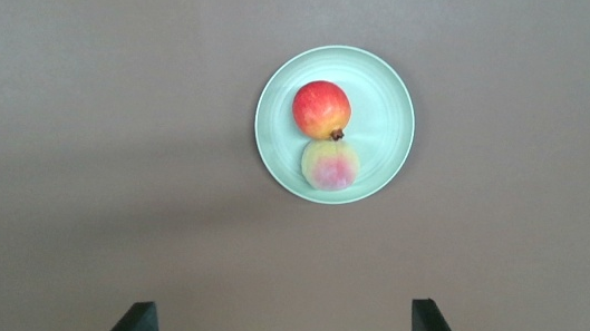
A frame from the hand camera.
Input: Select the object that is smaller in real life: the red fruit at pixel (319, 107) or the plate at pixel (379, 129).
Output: The red fruit
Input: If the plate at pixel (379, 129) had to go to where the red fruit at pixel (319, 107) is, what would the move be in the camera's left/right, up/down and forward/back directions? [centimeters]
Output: 8.8 centimetres left / 2.4 centimetres up / 7.8 centimetres back
